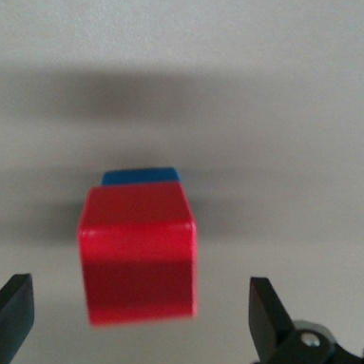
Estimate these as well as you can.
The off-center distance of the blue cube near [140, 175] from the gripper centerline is 0.7 cm left.
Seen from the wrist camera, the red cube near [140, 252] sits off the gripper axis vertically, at 1.7 cm up.
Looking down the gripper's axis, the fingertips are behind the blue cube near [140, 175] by 8.0 cm.
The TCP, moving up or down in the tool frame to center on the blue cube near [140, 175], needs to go 3.5 cm up.
